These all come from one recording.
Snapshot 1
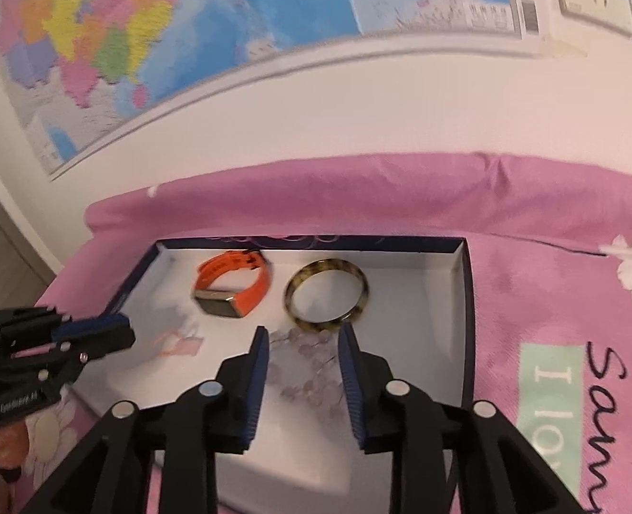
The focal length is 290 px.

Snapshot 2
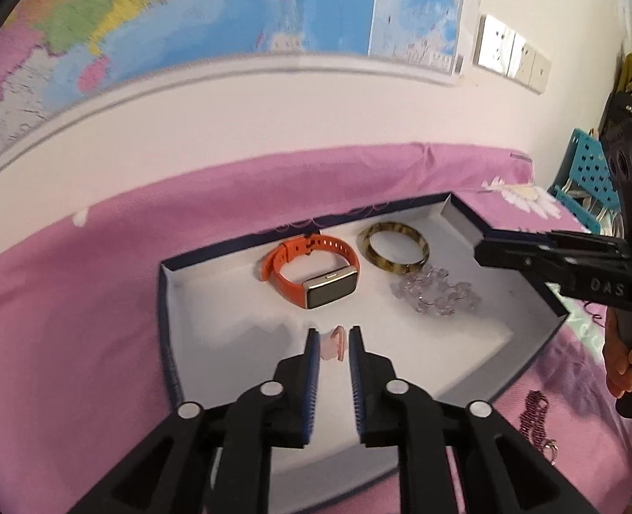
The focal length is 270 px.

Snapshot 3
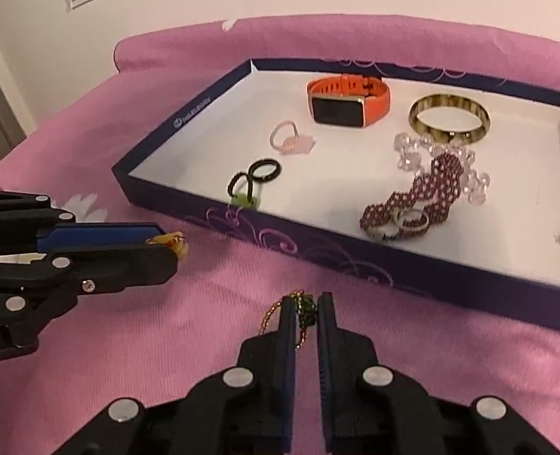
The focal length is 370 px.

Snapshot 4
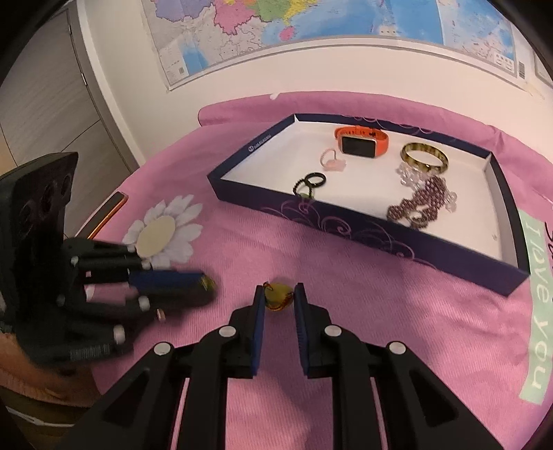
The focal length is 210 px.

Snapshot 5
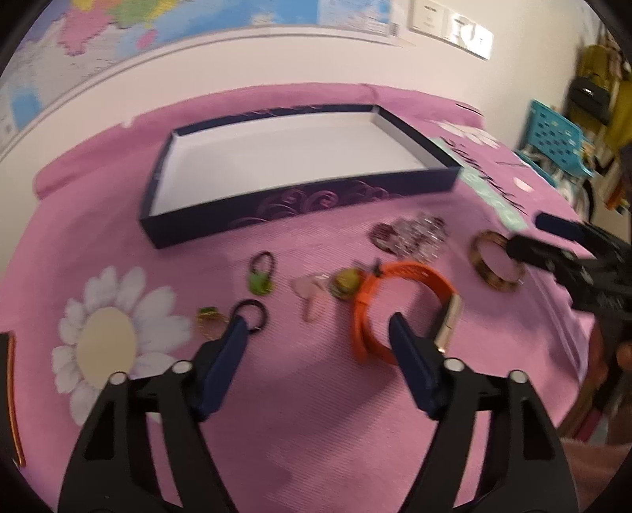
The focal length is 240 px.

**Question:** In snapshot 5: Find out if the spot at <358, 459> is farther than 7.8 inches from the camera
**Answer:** Nope.

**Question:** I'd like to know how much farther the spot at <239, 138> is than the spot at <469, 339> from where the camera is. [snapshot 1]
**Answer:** It's 6.4 inches farther away.

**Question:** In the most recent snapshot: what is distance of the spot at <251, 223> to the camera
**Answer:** Close to 7.0 inches.

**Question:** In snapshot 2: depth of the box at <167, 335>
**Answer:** About 6.0 inches from the camera.

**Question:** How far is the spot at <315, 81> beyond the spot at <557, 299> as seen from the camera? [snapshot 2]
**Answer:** 2.8 inches behind.

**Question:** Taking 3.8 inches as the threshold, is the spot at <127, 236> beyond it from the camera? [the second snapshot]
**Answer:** Yep.

